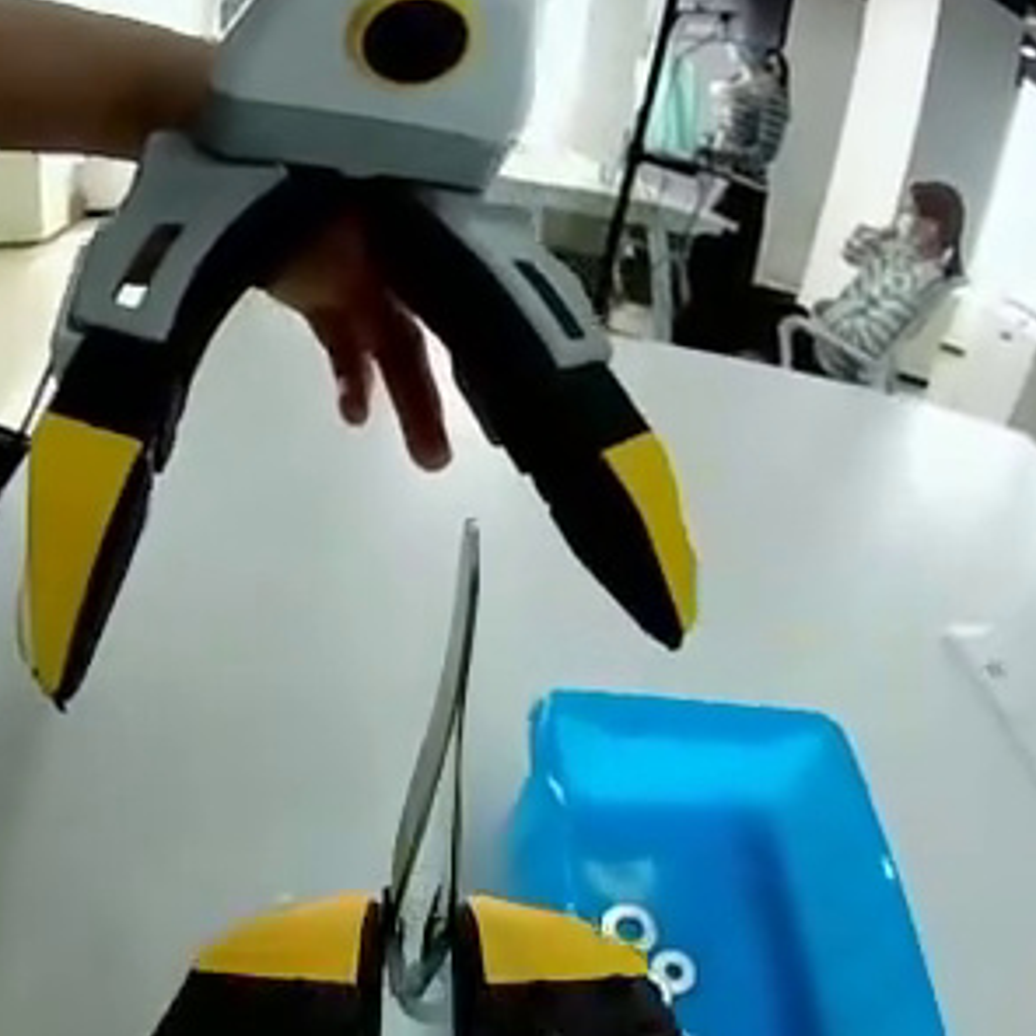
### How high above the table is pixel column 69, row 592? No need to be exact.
Its height is 6 inches.

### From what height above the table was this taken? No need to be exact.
It's 9 inches up.

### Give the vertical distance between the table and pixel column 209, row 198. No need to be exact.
Its height is 8 inches.

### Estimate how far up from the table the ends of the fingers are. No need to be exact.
The tips are 4 inches up.

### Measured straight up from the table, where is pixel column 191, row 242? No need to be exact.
It's 7 inches up.

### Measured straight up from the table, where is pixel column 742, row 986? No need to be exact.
Its height is 0 inches.

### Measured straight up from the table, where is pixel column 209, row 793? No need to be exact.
It's 0 inches up.

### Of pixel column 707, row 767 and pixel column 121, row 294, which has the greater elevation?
It's pixel column 121, row 294.

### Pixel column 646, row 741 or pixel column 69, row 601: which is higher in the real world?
It's pixel column 69, row 601.

